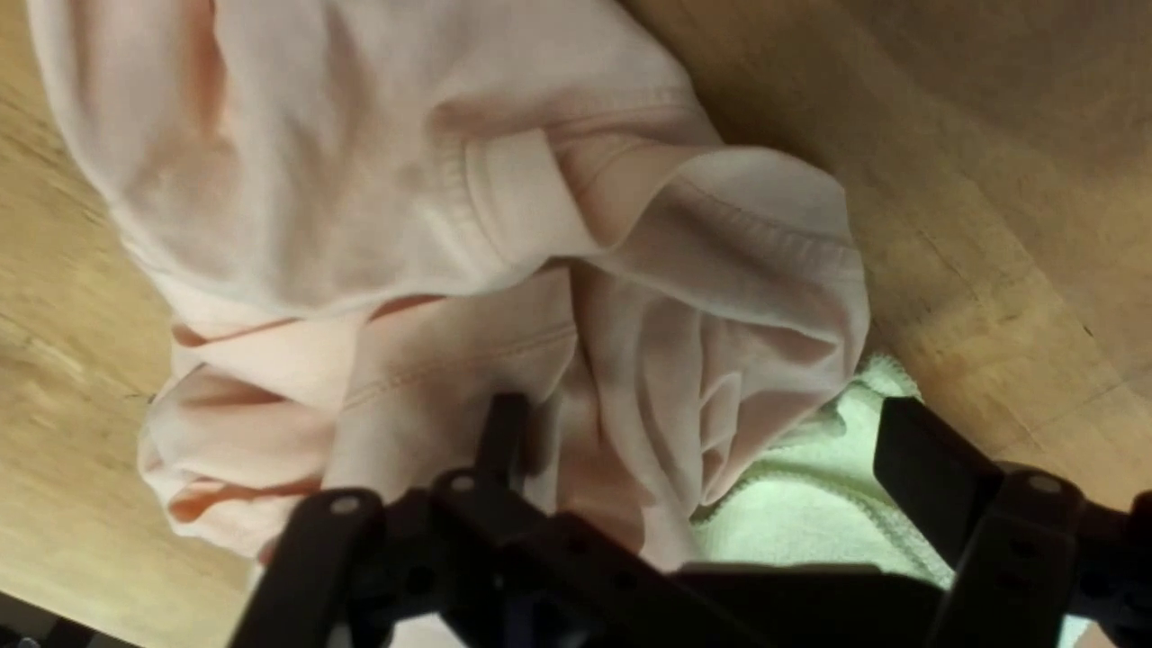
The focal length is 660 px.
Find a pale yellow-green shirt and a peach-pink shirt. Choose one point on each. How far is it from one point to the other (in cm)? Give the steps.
Pale yellow-green shirt: at (809, 515), depth ≈ 19.9 cm
Peach-pink shirt: at (431, 270), depth ≈ 12.8 cm
Gap across the image ≈ 11.9 cm
Depth gap = 19.9 − 12.8 = 7.1 cm
Distance = √(gap across the image² + depth gap²) = √(11.9² + 7.1²) = 13.9 cm
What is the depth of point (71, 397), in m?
0.22
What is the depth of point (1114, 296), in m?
0.20
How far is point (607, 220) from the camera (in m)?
0.13
